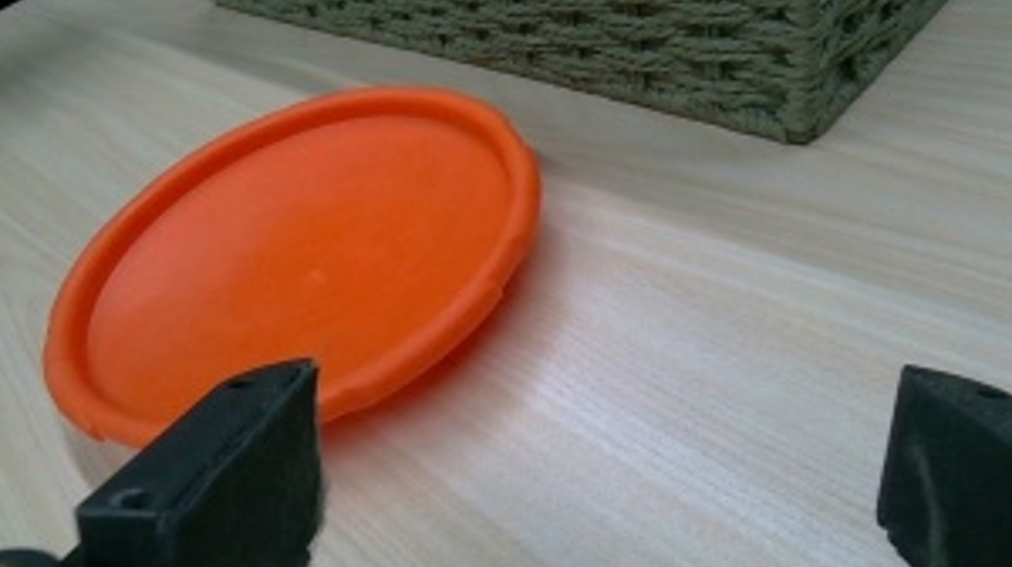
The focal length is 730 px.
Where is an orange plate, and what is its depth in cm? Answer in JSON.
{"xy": [322, 241], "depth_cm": 23.7}
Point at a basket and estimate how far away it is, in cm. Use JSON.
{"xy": [737, 32], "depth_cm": 20.5}
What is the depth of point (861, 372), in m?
0.162
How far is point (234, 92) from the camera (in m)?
0.344
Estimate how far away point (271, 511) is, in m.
0.078
